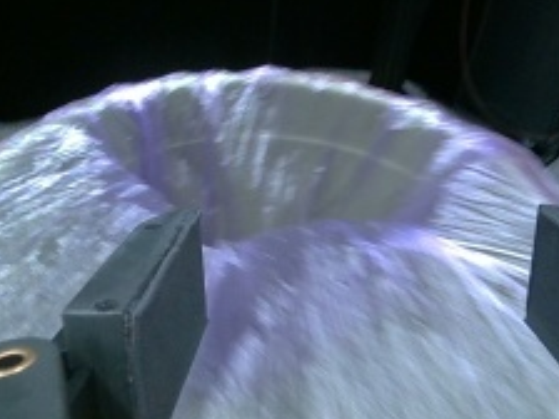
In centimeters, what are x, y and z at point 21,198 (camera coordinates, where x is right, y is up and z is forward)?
(-8.5, 0.4, 18.6)

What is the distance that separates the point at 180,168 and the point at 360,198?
0.295 feet

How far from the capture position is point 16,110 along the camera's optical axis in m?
1.443

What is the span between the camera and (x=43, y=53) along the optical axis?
137.5 cm

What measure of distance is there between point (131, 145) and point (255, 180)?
0.213 ft

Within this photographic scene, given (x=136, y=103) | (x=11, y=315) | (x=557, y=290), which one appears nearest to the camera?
(x=557, y=290)

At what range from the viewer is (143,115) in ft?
0.797

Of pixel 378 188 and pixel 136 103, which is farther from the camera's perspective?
pixel 378 188

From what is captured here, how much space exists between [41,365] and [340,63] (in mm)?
1775

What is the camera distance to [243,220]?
0.931 feet

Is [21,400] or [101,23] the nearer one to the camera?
[21,400]

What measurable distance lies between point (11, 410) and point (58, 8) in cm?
144.5

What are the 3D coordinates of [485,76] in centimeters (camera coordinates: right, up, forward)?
(61.9, 40.1, 157.7)

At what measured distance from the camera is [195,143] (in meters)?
0.261

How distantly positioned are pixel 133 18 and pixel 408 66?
0.833 meters

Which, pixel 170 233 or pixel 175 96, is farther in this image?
pixel 175 96

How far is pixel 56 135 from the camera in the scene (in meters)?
0.213

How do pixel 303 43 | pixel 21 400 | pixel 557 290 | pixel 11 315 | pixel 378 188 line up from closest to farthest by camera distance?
pixel 21 400 → pixel 557 290 → pixel 11 315 → pixel 378 188 → pixel 303 43

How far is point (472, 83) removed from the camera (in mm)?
1616

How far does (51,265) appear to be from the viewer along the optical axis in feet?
0.550

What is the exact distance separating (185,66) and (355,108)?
1390 mm

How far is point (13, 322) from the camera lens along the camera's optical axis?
5.99 inches

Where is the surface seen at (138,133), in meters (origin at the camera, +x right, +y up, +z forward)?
(-0.062, 0.034, 0.244)
